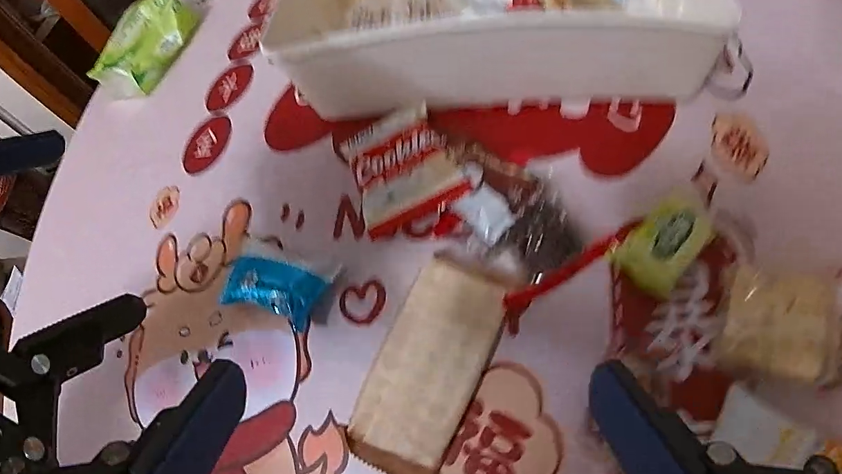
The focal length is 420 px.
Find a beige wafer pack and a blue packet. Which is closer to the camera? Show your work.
Beige wafer pack: at (427, 374), depth ≈ 22.0 cm
Blue packet: at (277, 286), depth ≈ 25.1 cm
Depths: 22.0 < 25.1
Answer: beige wafer pack
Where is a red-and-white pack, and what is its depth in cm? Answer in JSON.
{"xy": [408, 174], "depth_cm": 26.1}
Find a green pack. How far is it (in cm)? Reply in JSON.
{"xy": [146, 44], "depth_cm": 40.0}
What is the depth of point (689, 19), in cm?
18.4
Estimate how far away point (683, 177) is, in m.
0.241
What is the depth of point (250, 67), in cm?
37.3
